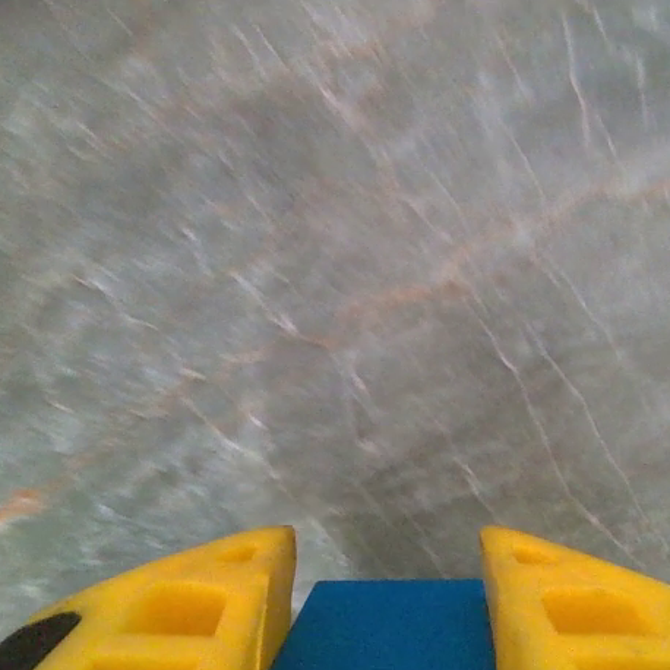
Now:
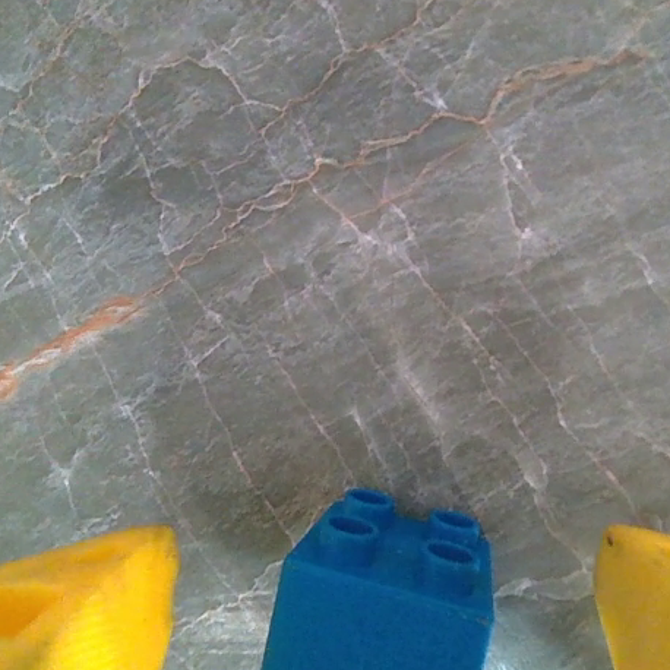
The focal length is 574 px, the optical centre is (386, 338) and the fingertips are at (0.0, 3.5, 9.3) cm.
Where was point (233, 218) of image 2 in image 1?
[117, 423]
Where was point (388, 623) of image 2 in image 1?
out of view
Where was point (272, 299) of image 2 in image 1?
[155, 496]
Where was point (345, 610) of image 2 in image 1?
out of view
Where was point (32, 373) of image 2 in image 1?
out of view
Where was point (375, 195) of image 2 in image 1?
[236, 406]
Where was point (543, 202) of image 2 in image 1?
[382, 418]
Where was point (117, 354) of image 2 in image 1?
[24, 541]
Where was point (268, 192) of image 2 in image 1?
[146, 401]
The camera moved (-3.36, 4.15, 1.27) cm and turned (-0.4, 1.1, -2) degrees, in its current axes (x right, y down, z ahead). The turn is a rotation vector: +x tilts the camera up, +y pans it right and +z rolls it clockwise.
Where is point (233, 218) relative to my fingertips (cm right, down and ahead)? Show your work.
In image 1: (117, 423)
Lens distortion: small
With the camera's turn undone = (117, 423) rotated by (0.4, -1.1, 2) degrees = (101, 410)
Shift in y = 410 - 218 = 192 px
Pixels from centre = 410 - 338 = 72 px
Depth = (focal length · move down - pixels from centre · move ahead) / shift = (574 · 4.15 - 72 · 1.27) / 192 = (2382.1 - 91.44) / 192 = 2290.66 / 192 = 11.9 cm
Right of the camera = (x - centre x) · depth / focal length = (233 - 386) · 11.9 / 574 = -3.2 cm
Down from the camera = (y - centre y) · depth / focal length = (218 - 338) · 11.9 / 574 = -2.5 cm
From the fingertips = (right, down, depth) - fingertips = (-3.2, -2.5, 11.9) - (0.0, 3.5, 9.3) = (-3.2, -6.0, 2.6) cm
Is that point where the fingertips would close? no
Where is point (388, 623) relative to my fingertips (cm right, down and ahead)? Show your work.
In image 1: out of view, so can't triangulate
Depth ≈ 8.2 cm
Right of the camera = (x - centre x) · depth / focal length = (388 - 386) · 8.2 / 574 = 0.0 cm
Down from the camera = (y - centre y) · depth / focal length = (623 - 338) · 8.2 / 574 = 4.1 cm
From the fingertips = (right, down, depth) - fingertips = (0.0, 4.1, 8.2) - (0.0, 3.5, 9.3) = (0.0, 0.6, -1.1) cm
Is that point where the fingertips would close? yes
